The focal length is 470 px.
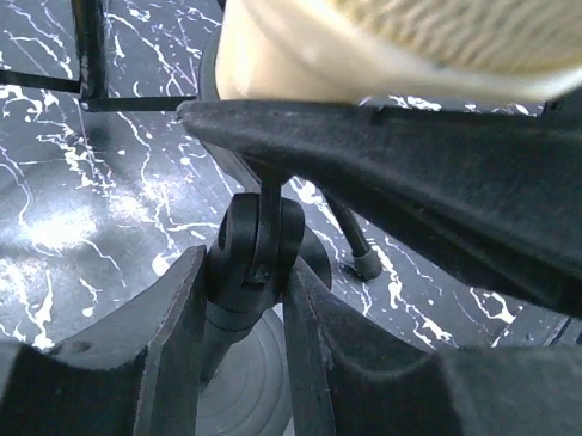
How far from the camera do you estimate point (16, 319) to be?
0.271 m

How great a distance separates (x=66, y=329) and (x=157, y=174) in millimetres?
129

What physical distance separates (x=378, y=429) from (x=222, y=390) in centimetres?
24.4

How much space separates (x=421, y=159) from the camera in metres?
0.065

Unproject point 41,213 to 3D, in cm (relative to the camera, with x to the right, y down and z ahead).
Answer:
(-17.1, -0.3, 30.7)

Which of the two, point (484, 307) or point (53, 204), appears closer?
point (53, 204)

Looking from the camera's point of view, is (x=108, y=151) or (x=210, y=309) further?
(x=108, y=151)

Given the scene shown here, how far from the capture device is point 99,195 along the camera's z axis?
32.7 centimetres

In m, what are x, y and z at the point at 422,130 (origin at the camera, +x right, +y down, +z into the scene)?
(0.018, -0.012, 0.065)

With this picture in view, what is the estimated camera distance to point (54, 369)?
1.49 inches

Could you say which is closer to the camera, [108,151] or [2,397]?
[2,397]

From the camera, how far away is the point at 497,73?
58mm

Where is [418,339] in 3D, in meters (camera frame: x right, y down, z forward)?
(0.092, 0.088, 0.351)

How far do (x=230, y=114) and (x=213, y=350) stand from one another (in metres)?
0.111

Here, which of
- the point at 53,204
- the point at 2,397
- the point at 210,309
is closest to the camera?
the point at 2,397

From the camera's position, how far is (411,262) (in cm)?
38.1

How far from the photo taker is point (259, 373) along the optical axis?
0.287m

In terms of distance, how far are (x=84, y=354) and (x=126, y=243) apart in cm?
26.1

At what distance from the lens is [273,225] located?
12.2cm

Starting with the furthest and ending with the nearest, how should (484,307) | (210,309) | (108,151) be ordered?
(484,307), (108,151), (210,309)

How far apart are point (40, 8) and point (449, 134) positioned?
0.446 metres

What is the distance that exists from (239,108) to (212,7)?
0.427 m

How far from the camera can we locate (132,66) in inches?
15.42
